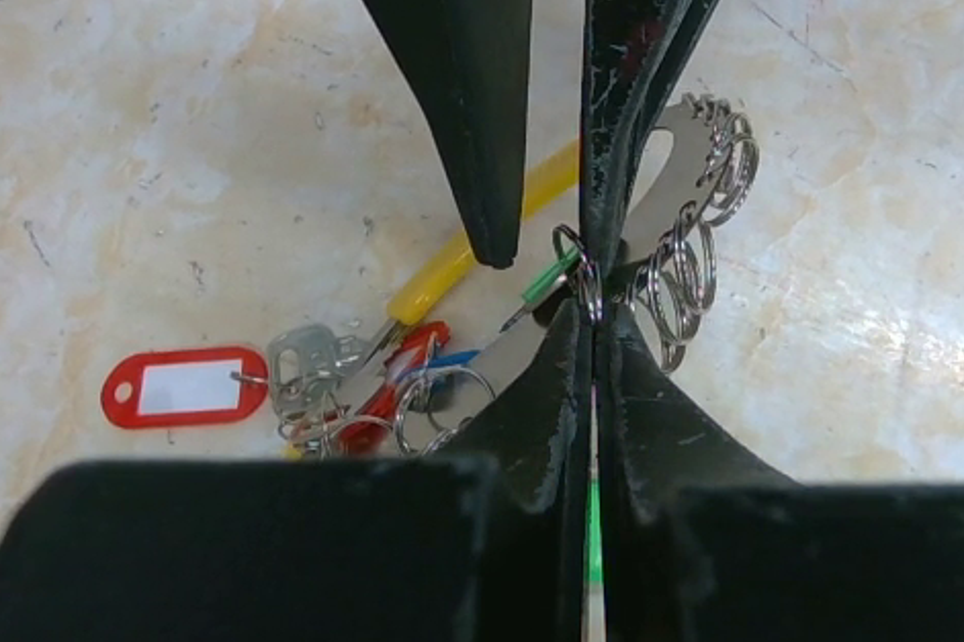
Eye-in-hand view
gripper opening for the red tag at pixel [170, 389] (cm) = 2
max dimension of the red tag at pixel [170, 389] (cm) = 5
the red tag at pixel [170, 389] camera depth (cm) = 23
